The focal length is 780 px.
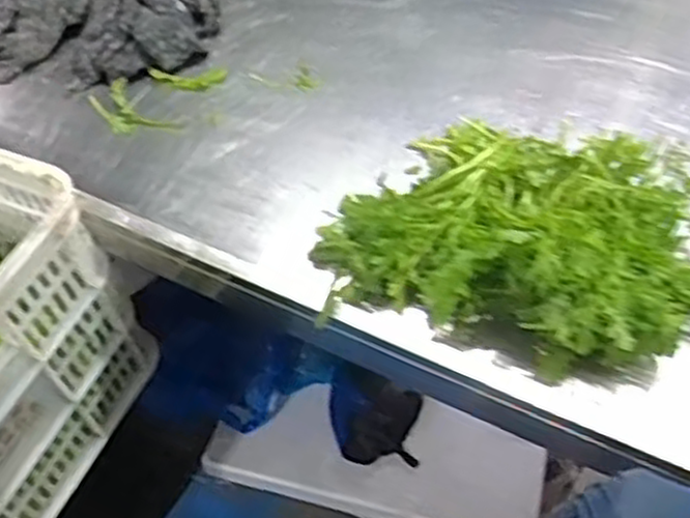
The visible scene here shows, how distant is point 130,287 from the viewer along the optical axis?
1205mm

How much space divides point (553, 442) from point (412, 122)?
394mm

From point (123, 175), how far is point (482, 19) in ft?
1.566

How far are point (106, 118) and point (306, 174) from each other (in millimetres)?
266

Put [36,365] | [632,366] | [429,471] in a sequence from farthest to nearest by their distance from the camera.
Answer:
[429,471] > [36,365] > [632,366]

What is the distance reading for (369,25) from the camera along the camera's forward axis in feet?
3.234

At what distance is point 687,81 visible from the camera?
0.883m

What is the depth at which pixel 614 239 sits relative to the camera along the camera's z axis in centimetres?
70.2

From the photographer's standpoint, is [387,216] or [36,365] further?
[36,365]

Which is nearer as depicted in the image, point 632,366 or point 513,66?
point 632,366

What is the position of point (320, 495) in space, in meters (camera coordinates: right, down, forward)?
(-0.038, 0.369, 1.236)

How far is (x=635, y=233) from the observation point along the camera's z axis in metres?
0.712

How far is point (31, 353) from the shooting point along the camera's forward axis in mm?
785

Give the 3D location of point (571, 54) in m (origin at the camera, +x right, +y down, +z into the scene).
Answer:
(0.270, -0.244, 0.925)

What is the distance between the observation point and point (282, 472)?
123.8 centimetres

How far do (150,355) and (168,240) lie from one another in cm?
25.4

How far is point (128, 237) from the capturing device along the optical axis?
819 millimetres

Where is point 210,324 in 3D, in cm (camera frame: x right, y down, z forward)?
(-21.1, 10.3, 124.6)

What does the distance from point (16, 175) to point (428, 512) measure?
0.767m

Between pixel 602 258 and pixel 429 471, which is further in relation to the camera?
pixel 429 471

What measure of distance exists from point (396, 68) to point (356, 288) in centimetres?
33.2

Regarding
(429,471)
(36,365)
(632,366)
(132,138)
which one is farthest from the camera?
(429,471)

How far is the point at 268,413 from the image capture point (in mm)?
1304
